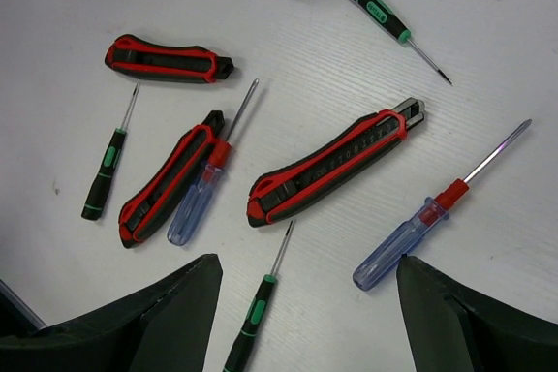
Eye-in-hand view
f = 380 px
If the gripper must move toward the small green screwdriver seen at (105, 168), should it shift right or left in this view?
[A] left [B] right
A
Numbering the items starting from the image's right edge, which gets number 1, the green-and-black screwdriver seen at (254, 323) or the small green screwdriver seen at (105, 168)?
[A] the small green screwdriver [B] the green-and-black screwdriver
B
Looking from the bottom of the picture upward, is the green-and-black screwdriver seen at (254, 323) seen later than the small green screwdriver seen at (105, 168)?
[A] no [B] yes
A
